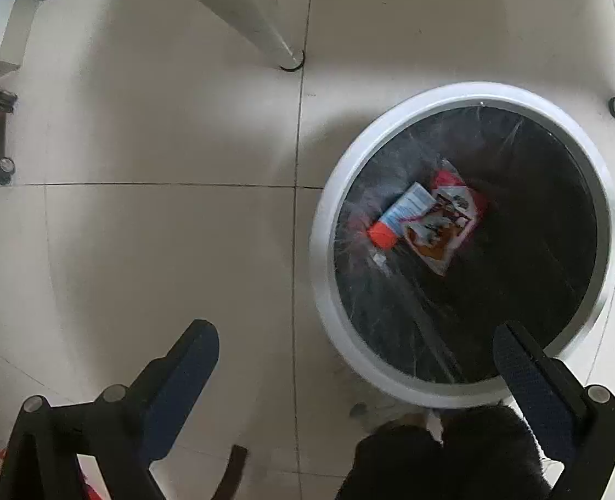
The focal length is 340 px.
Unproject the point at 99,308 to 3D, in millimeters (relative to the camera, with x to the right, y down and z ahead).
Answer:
(-431, 126, 593)

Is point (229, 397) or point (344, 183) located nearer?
point (344, 183)

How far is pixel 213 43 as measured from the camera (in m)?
0.453

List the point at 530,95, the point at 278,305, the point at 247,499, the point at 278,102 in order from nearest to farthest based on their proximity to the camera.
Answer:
the point at 530,95 → the point at 278,102 → the point at 278,305 → the point at 247,499

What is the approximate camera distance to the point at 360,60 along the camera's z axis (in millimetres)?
426

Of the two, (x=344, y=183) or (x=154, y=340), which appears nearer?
(x=344, y=183)

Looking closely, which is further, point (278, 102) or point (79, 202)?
point (79, 202)

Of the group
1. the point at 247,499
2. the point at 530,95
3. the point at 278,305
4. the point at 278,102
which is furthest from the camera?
the point at 247,499

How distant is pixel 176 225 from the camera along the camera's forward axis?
1.716 feet

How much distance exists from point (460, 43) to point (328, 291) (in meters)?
0.420

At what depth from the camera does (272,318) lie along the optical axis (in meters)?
0.530

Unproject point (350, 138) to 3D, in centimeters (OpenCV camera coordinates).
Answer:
(5.8, -15.6, 45.3)

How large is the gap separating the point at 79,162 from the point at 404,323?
636 mm

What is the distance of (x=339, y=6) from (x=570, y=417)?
54.0 cm

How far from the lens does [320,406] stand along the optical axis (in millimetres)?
557

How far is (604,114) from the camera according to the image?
1.206ft

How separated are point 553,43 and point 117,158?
2.530 ft

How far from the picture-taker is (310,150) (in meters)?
0.465

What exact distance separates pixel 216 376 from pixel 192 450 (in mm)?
258

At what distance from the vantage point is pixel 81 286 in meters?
0.592

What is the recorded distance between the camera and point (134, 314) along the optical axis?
0.577 metres

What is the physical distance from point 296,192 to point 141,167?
27.7cm

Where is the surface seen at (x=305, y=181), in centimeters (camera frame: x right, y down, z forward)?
(-0.3, -9.6, 47.6)
